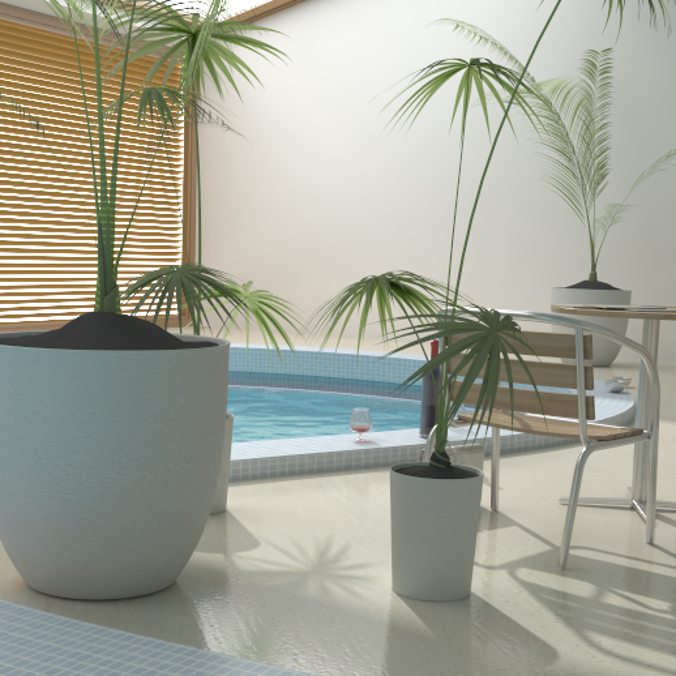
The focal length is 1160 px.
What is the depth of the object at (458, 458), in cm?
409.0
